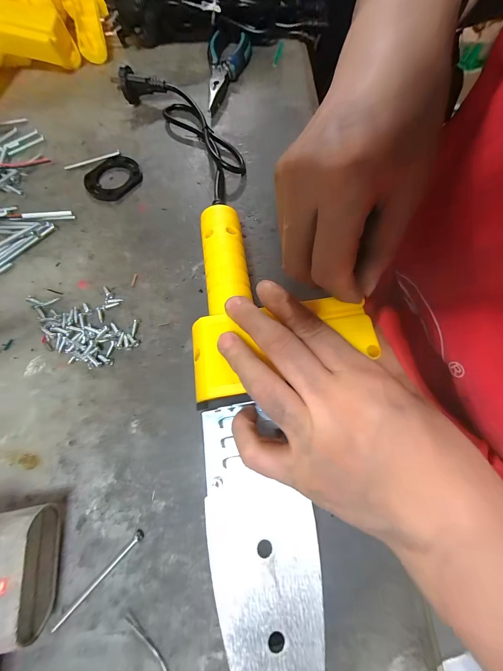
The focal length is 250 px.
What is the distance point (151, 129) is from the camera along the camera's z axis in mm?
282

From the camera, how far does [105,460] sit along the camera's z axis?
196mm

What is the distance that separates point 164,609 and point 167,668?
26mm

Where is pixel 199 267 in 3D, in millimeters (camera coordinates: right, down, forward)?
(-47, -66, 232)

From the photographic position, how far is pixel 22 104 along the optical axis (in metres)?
0.301

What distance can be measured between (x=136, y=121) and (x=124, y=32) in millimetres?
153

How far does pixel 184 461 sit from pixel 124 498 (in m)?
0.044

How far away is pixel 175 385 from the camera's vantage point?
0.675 feet

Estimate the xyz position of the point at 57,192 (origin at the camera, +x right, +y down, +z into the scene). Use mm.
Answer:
(-205, -155, 269)

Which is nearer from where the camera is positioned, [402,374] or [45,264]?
[402,374]

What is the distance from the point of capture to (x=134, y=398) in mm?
204

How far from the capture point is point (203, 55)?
31.4cm

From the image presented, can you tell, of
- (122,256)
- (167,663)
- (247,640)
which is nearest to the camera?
(247,640)

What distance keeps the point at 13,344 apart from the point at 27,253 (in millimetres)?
90

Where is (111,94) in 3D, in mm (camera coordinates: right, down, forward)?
(-176, -308, 305)

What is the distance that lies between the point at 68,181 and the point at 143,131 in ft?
0.335

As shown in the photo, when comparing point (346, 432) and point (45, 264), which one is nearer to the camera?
point (346, 432)

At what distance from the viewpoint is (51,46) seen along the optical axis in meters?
0.288

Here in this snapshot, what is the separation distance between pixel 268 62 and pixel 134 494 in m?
0.495

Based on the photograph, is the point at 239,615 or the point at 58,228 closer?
the point at 239,615

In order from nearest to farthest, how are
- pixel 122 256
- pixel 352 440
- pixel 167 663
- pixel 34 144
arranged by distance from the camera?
pixel 352 440
pixel 167 663
pixel 122 256
pixel 34 144

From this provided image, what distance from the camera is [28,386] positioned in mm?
212

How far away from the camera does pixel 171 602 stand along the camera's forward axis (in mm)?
171
